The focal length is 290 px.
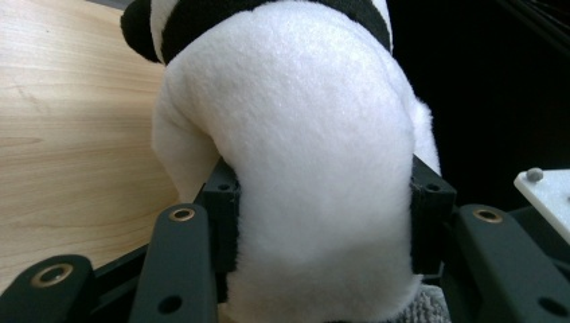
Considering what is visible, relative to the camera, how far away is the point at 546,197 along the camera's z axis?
0.124 m

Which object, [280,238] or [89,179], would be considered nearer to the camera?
[280,238]

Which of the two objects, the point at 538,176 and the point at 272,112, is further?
the point at 538,176

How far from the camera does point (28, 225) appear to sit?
157 millimetres

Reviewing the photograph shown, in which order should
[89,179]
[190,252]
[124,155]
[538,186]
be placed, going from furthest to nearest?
[124,155]
[89,179]
[538,186]
[190,252]

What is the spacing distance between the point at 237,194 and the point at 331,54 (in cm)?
4.6

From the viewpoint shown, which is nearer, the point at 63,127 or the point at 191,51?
the point at 191,51

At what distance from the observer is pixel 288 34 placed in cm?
8.2

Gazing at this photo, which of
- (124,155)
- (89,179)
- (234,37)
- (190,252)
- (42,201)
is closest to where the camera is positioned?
(190,252)

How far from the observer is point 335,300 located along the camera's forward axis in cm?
8.4

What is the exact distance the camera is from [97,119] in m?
0.226

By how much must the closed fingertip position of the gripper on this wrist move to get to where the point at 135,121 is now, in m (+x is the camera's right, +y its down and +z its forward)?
(-0.137, -0.036, 0.135)

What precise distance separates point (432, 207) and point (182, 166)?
0.082 m

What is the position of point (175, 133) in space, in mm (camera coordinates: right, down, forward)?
(-37, -9, 98)

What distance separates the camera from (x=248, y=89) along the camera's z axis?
0.080m

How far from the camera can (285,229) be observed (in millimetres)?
79

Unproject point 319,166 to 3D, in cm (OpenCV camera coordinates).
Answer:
(0.9, 0.1, 7.7)

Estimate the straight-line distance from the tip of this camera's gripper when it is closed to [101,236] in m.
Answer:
0.143

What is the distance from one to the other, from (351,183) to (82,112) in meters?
0.229

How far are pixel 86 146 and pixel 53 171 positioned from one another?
0.099ft

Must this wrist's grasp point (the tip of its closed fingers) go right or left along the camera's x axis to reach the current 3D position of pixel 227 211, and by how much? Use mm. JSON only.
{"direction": "left", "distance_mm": 25}

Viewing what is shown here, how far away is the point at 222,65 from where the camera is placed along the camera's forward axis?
0.082 metres

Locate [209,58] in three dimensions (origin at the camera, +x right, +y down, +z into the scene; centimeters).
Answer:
(-2.2, -3.0, 8.4)

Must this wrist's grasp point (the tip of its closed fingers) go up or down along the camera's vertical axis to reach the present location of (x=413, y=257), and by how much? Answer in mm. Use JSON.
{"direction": "down", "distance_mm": 26}

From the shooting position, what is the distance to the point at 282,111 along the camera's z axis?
0.077 metres

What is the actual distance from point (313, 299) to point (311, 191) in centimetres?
3.2
